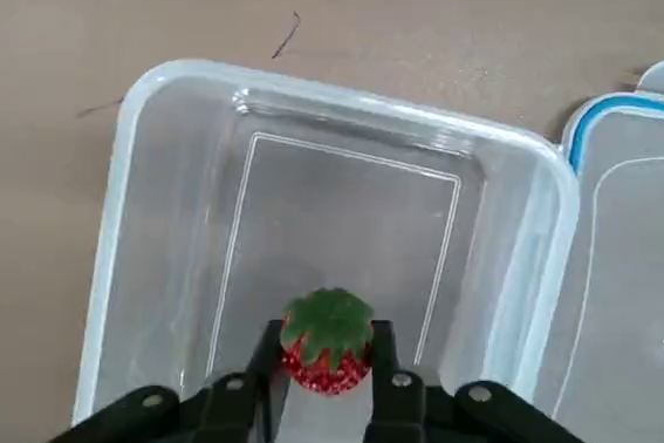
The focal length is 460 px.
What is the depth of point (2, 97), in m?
0.191
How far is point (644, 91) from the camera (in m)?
0.173
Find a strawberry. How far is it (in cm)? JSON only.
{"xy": [326, 334], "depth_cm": 13.9}
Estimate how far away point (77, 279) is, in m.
0.199
